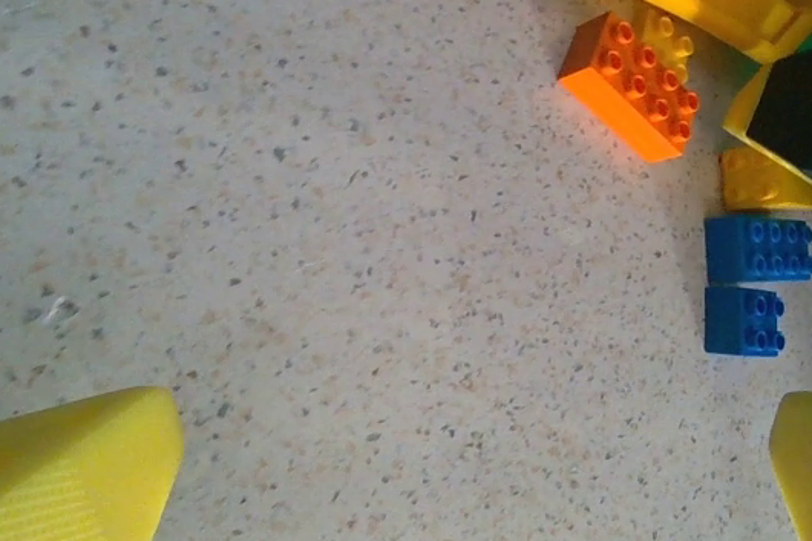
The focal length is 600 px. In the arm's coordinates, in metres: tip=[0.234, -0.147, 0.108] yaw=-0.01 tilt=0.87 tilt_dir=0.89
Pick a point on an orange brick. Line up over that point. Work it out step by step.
Orange brick: pixel (635, 83)
Where the gripper would land: (273, 365)
Error right in the picture ≈ 0.132 m
Error up in the picture ≈ 0.107 m
Picture right, in the arm's axes = (cos(yaw), sin(yaw)) = (cos(-0.01), sin(-0.01)) = (1.000, -0.010)
Picture up, in the arm's axes = (-sin(yaw), cos(yaw)) = (0.010, 1.000)
Move = error right × picture right + error up × picture up = 0.132 × (1.000, -0.010) + 0.107 × (0.010, 1.000) = (0.133, 0.106) m
Target = tip + move = (0.234, -0.147) + (0.133, 0.106) = (0.367, -0.041) m
Distance to move = √(0.133² + 0.106²) = 0.170 m
Already lined up (within 0.02 m)? 0.170 ≥ 0.02, so no
